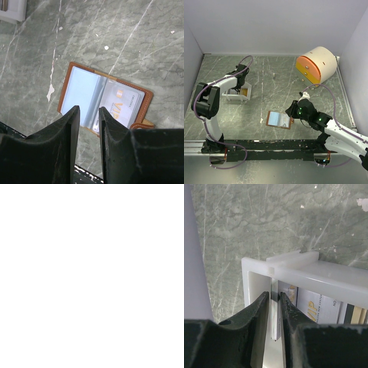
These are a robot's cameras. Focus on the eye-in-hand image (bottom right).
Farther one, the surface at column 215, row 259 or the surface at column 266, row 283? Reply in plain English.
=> My answer is the surface at column 215, row 259.
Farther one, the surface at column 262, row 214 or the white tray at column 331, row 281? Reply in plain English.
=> My answer is the surface at column 262, row 214.
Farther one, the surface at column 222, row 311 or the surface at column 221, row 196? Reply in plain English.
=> My answer is the surface at column 222, row 311.
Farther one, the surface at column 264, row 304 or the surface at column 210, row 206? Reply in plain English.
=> My answer is the surface at column 210, row 206.
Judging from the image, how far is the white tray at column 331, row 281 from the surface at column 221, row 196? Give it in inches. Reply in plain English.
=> Around 9.4 inches, point to point.
